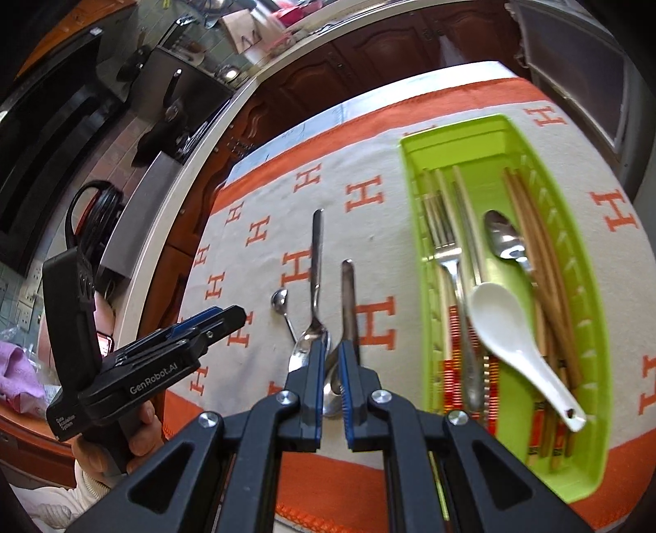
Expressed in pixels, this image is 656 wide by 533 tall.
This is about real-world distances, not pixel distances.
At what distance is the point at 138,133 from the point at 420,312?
4.446 feet

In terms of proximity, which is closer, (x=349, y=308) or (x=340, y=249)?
(x=349, y=308)

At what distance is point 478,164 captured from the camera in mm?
199

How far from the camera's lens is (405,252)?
21.7cm

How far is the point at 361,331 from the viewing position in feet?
0.694

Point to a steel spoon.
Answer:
(502,238)

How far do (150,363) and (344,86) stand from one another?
1.097 m

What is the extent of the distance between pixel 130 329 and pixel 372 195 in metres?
0.503

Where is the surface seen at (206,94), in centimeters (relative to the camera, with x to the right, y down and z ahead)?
(-51.0, -77.7, 72.5)

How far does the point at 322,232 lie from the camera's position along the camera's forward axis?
28.3cm

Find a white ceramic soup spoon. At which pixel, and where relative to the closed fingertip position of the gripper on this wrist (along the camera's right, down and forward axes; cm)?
(509, 328), offset (11.9, -0.6, 0.6)

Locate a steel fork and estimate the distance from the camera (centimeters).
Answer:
(445, 254), 18.3 centimeters

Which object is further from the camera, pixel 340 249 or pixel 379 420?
pixel 340 249

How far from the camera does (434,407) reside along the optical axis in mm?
131

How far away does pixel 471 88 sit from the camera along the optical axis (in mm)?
241

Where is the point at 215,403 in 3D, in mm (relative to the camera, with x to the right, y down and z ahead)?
(-150, 159, 278)

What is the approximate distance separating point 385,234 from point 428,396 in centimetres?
15.8

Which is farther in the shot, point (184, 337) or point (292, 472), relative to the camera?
point (292, 472)

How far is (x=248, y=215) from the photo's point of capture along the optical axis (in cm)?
40.0

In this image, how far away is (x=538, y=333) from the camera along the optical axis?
0.407 feet
